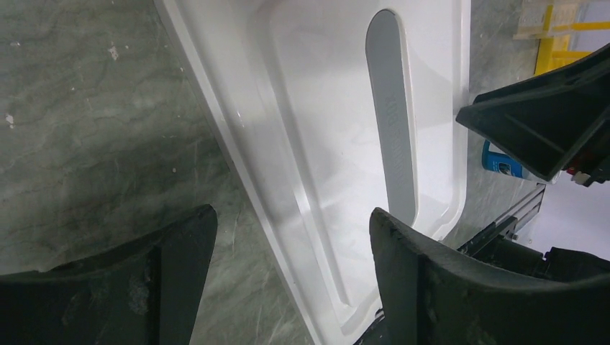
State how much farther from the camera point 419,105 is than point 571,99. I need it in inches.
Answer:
About 2 inches.
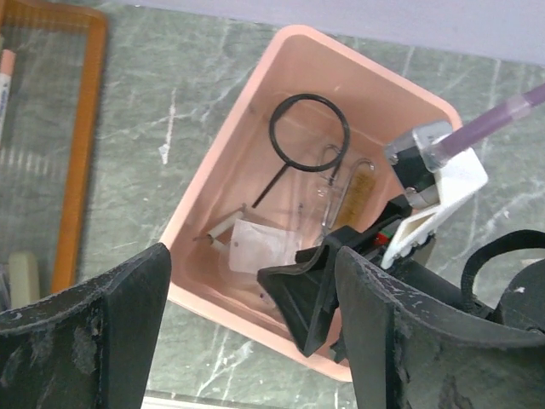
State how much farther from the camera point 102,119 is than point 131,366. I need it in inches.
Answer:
About 14 inches.
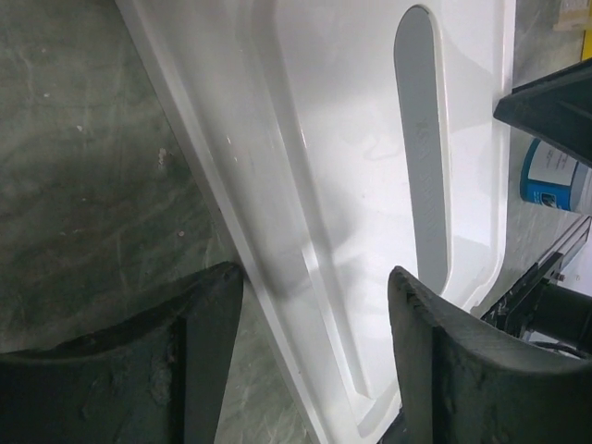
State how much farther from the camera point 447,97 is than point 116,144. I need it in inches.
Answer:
About 4 inches.
